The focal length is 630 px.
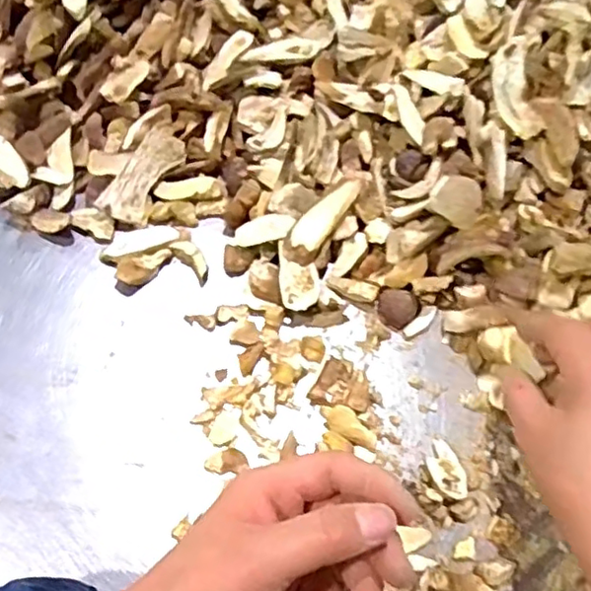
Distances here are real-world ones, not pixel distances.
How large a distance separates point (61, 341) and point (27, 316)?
28mm

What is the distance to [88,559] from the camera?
31.6 centimetres

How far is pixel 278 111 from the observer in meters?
0.442

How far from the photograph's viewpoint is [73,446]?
345 millimetres

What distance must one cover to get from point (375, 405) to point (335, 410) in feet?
0.086

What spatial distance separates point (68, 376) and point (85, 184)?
135 mm

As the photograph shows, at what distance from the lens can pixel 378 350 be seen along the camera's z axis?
39.5cm

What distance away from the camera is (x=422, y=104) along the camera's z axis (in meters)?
0.420

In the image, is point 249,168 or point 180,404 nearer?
point 180,404

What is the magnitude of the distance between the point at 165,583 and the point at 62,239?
0.808 feet

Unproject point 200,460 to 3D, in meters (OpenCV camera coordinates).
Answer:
(-0.054, 0.093, 0.347)

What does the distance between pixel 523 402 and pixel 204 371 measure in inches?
7.03

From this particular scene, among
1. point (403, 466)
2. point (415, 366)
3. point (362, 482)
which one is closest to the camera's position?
point (362, 482)

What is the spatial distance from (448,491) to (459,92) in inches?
9.69

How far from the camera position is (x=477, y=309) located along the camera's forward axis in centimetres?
39.3

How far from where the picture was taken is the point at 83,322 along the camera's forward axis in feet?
1.246

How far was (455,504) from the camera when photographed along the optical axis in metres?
0.350

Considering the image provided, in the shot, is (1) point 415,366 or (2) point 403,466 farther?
(1) point 415,366

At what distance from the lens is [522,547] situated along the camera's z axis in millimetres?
347

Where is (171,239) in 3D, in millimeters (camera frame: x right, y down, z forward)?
(-82, -36, 411)

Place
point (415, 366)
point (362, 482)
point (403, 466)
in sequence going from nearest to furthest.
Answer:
point (362, 482) < point (403, 466) < point (415, 366)

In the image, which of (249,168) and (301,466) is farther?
(249,168)

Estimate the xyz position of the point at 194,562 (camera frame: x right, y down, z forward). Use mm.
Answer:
(-41, 108, 244)
